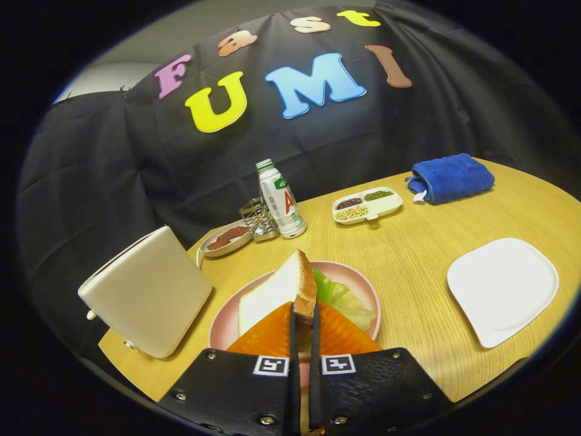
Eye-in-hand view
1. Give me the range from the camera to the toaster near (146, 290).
approx. 8.1 inches
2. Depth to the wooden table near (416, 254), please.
approx. 9.6 inches
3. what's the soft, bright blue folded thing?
it's a folded blue towel.
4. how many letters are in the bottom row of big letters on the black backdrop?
three
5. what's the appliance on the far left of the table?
a white toaster
